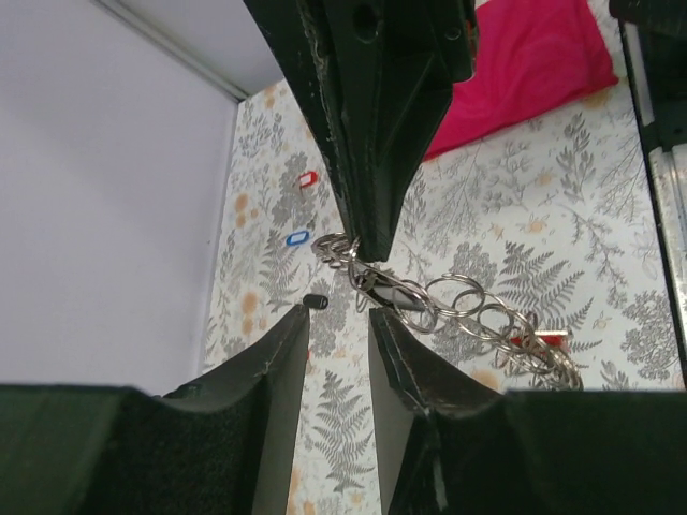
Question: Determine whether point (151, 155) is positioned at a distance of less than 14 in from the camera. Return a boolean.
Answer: False

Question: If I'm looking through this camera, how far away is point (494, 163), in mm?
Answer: 525 mm.

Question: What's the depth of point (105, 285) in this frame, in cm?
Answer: 68.6 cm.

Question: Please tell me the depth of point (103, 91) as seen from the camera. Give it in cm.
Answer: 72.5 cm.

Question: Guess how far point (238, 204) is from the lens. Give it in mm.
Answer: 837 mm.

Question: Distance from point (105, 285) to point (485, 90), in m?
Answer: 0.653 m.

